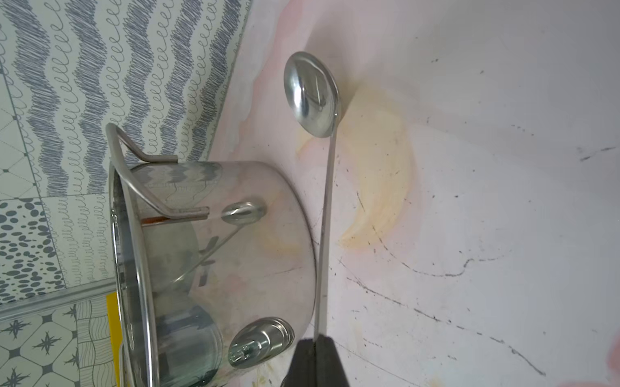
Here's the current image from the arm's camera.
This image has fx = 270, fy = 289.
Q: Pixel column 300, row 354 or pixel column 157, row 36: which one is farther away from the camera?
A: pixel column 157, row 36
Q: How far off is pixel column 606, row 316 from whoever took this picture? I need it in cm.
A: 13.4 centimetres
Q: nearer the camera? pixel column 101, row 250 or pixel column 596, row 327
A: pixel column 596, row 327
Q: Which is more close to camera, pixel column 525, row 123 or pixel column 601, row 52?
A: pixel column 601, row 52
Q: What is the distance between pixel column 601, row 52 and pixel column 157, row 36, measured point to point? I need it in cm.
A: 46.0 centimetres
